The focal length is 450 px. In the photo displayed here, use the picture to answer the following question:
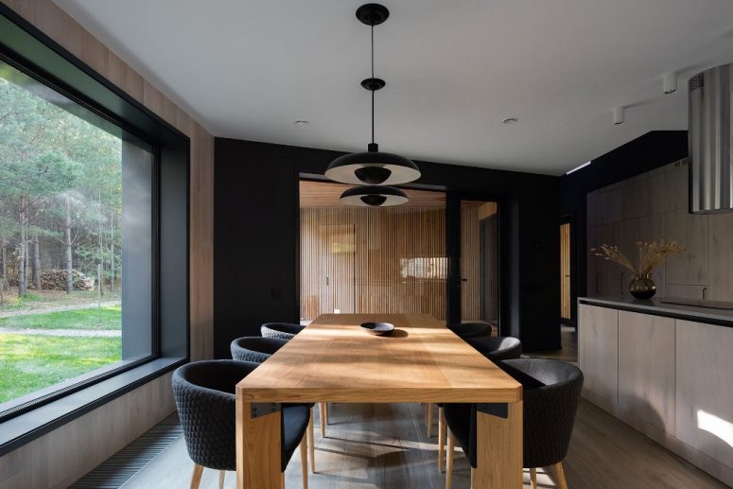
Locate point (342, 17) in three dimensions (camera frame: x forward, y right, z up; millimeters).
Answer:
(2492, -130, 1248)

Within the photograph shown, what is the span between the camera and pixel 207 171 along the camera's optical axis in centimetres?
465

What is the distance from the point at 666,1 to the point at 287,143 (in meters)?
3.64

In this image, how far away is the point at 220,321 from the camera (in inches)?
188

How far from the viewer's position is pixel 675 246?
3910mm

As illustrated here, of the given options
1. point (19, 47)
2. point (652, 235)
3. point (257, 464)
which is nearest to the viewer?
point (257, 464)

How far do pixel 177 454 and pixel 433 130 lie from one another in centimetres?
357

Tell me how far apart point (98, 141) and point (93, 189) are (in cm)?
37

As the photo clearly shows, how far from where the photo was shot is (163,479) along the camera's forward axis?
2582mm

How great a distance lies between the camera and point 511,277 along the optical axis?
6.66m

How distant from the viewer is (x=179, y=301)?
4.03 meters

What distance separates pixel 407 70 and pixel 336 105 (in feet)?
2.85

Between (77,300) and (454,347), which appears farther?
(77,300)

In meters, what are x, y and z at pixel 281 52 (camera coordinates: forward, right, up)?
(2.92, -0.55, 1.24)

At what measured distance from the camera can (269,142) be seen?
5.02 metres

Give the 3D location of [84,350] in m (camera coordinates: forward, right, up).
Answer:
(3.12, -1.94, -0.73)

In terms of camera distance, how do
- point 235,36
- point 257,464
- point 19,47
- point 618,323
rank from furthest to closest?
point 618,323
point 235,36
point 19,47
point 257,464

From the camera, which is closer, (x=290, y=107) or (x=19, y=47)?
(x=19, y=47)

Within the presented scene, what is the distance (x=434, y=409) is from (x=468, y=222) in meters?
3.42

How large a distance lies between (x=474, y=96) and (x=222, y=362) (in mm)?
2770

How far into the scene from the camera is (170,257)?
13.2 feet

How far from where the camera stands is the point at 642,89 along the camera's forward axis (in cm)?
354

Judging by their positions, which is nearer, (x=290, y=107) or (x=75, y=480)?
(x=75, y=480)
